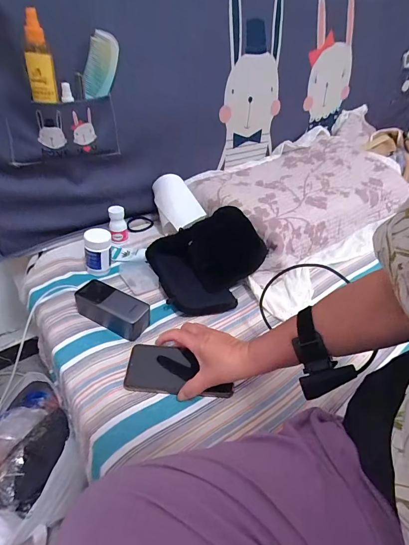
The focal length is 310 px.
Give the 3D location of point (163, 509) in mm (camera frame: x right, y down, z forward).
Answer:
(-31, 178, 232)

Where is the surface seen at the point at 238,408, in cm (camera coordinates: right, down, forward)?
(4.9, 19.8, 45.0)

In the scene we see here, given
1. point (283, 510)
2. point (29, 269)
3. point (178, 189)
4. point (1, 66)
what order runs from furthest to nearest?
point (178, 189) > point (29, 269) > point (1, 66) > point (283, 510)

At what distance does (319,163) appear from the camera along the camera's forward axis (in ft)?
3.15

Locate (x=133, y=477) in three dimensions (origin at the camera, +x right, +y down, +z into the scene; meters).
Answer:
(-0.059, 0.171, 0.257)

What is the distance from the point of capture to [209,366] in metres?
0.43

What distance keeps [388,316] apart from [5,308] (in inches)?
44.88

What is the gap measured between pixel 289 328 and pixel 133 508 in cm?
26.1

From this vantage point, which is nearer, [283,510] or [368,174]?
[283,510]

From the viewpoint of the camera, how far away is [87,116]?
0.64m

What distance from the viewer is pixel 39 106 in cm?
58.3

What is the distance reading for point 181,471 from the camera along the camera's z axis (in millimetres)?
263

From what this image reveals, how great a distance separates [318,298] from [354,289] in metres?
0.30

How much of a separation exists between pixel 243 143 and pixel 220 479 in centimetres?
92.0

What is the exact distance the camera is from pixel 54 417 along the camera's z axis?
0.68 metres

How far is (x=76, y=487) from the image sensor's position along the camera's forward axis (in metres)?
0.69

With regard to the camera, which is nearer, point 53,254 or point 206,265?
point 206,265

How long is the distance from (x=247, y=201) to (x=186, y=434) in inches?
20.22

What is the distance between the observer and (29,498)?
24.14 inches

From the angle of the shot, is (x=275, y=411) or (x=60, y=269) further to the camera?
(x=60, y=269)

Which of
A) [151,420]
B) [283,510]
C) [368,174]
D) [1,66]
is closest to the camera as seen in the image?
[283,510]

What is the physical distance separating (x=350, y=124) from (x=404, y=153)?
22.8 centimetres

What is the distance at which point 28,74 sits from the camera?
0.56 meters
